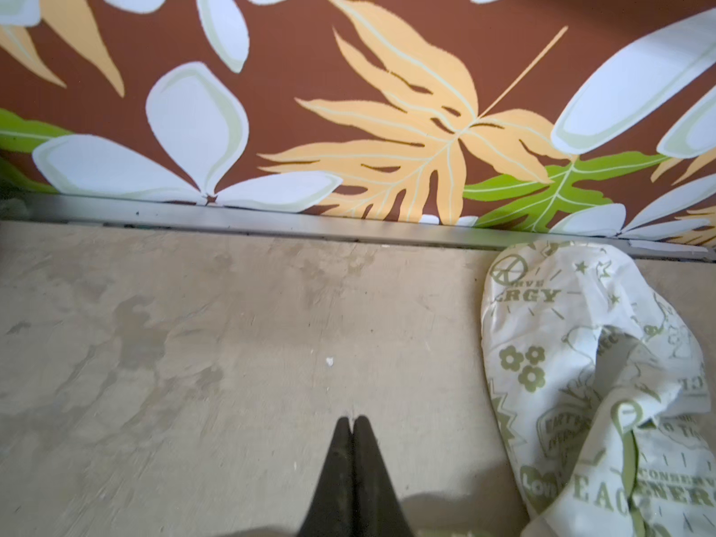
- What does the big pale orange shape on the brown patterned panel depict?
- A leaf
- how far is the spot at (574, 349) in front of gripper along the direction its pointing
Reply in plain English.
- About 10 cm.
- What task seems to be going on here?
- Unclear, possibly picking up the printed cloth
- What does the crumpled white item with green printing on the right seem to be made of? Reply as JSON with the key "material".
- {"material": "fabric"}
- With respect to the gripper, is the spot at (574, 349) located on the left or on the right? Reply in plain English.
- right
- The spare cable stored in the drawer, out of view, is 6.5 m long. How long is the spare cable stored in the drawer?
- 6.5 m
